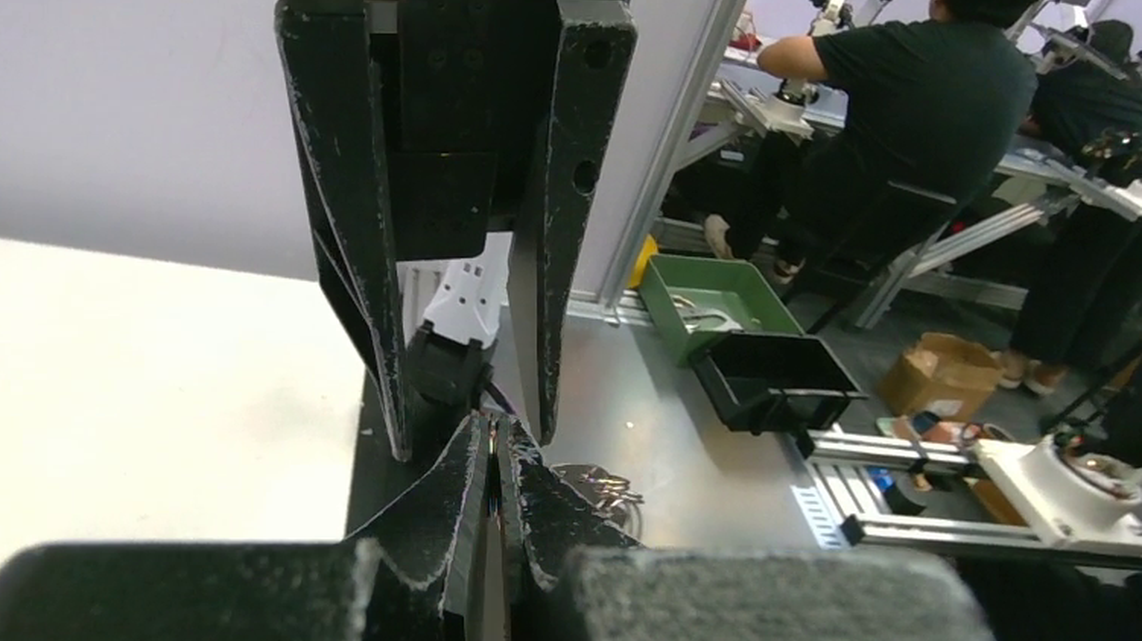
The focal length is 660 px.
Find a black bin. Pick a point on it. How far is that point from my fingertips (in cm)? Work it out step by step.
Where the fingertips would meet: at (498, 431), depth ≈ 14.9 cm
Black bin: at (759, 392), depth ≈ 85.8 cm
Ahead = object depth - fingertip depth = 85.8 - 14.9 = 70.9 cm
Right of the fingertips ≈ 33.3 cm
Down from the fingertips ≈ 3.8 cm
Total distance = √(ahead² + right² + down²) = √(70.9² + 33.3² + 3.8²) = 78.4 cm
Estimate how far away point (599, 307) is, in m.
0.957
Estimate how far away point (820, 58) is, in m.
1.578
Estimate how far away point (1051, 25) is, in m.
2.191
